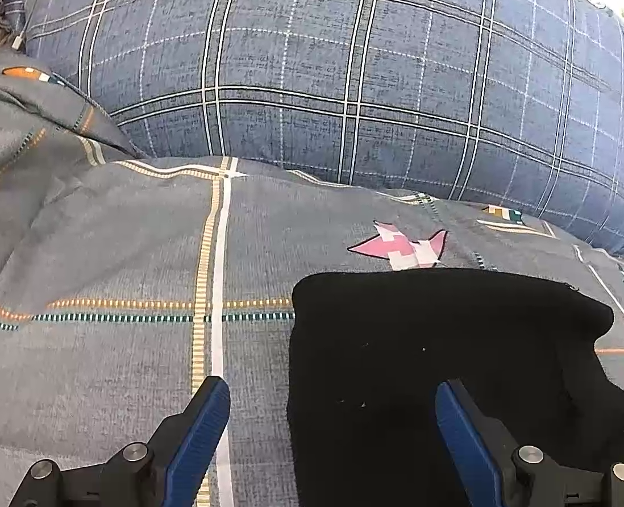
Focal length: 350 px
- How far apart are the surface at (351, 485) and the surface at (450, 316) in real space, point to point? (Unit: inches) Digits only.
= 4.0
- Which is at less depth: the surface at (360, 264) or the surface at (146, 192)?
= surface at (360, 264)
- the depth at the surface at (394, 200)? (Unit: inches) Digits only.
= 14.7
- Work out how far the surface at (351, 485) is from the camera's viewpoint. (Unit: inches) Digits only.
= 4.9
